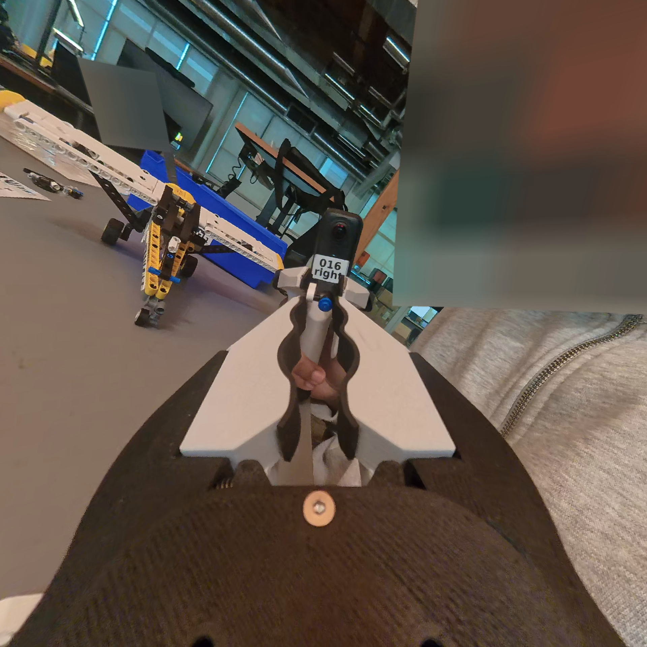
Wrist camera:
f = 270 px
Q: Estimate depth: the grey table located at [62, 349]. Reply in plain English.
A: Along the camera's viewing axis, the grey table located at [62, 349] is 16.8 cm out.
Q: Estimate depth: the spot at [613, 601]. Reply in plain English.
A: Along the camera's viewing axis, the spot at [613, 601] is 9.3 cm out.
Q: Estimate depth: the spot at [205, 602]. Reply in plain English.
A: Along the camera's viewing axis, the spot at [205, 602] is 4.0 cm out.
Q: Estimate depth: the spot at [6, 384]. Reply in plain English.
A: Along the camera's viewing axis, the spot at [6, 384] is 13.3 cm out.
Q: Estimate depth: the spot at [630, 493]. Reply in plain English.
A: Along the camera's viewing axis, the spot at [630, 493] is 11.0 cm out.
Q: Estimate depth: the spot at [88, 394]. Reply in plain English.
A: Along the camera's viewing axis, the spot at [88, 394] is 15.4 cm out.
